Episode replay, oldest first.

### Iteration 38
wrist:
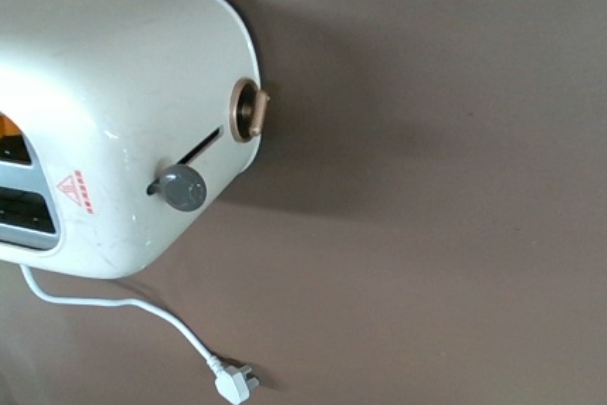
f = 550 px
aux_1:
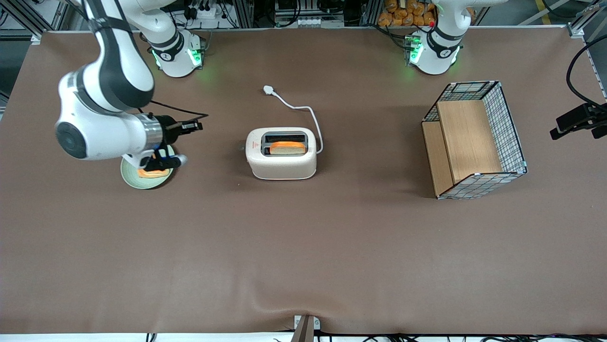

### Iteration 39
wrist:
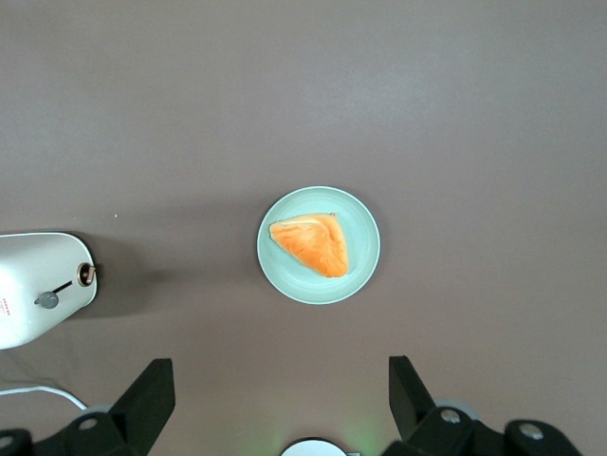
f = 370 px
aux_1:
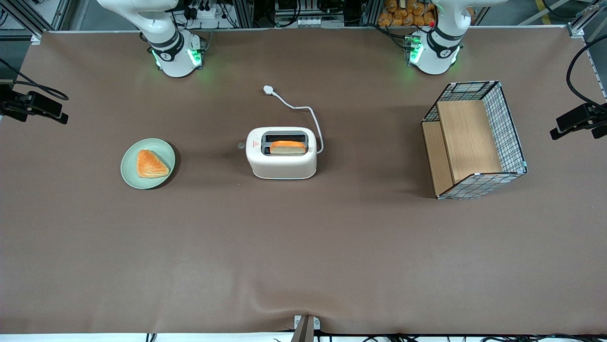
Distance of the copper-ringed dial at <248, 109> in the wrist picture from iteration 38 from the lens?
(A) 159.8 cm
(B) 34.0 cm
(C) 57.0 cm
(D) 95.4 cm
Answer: (B)
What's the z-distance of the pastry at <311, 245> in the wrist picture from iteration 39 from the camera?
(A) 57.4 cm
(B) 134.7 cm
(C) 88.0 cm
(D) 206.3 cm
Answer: (A)
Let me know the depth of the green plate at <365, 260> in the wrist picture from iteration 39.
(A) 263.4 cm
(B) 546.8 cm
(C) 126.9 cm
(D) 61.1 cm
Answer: (D)
